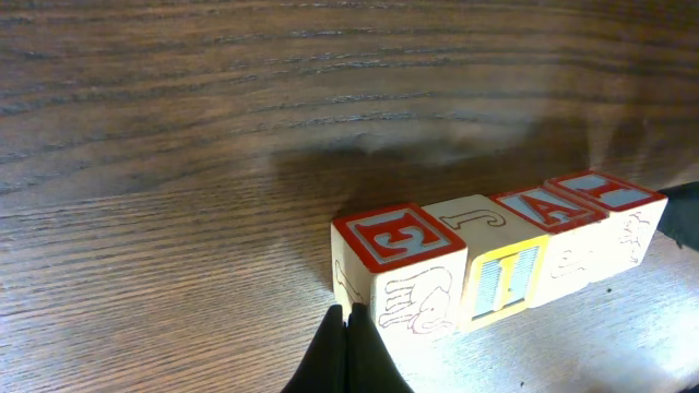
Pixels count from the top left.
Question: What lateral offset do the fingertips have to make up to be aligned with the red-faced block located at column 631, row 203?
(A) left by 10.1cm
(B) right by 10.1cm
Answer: B

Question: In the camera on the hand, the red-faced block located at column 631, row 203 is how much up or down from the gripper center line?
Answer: up by 1.5cm

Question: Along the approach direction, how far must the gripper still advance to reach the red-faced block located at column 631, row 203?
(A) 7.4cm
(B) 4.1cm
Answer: B

